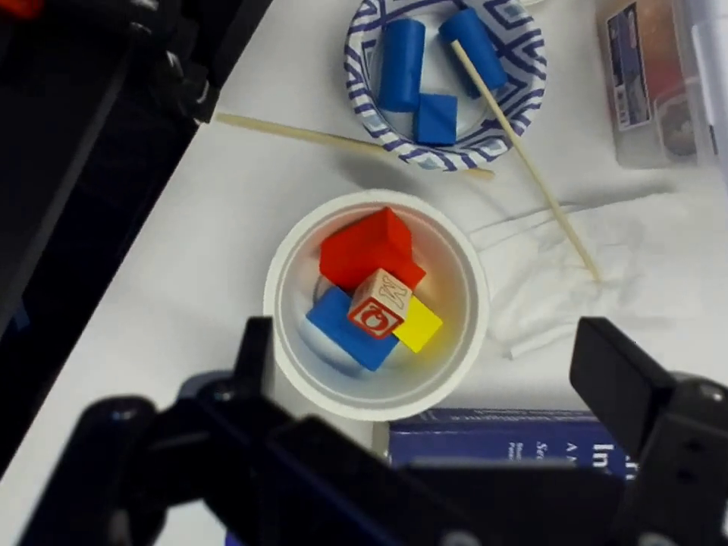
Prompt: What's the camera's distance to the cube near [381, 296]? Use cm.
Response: 37.0 centimetres.

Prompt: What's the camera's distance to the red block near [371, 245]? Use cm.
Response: 37.3 centimetres.

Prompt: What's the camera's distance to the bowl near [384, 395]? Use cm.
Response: 39.1 centimetres.

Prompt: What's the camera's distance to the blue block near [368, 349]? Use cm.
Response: 39.7 centimetres.

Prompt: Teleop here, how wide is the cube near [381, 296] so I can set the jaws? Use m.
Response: 0.039 metres.

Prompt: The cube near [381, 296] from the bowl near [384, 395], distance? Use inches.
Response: 2.9 inches.

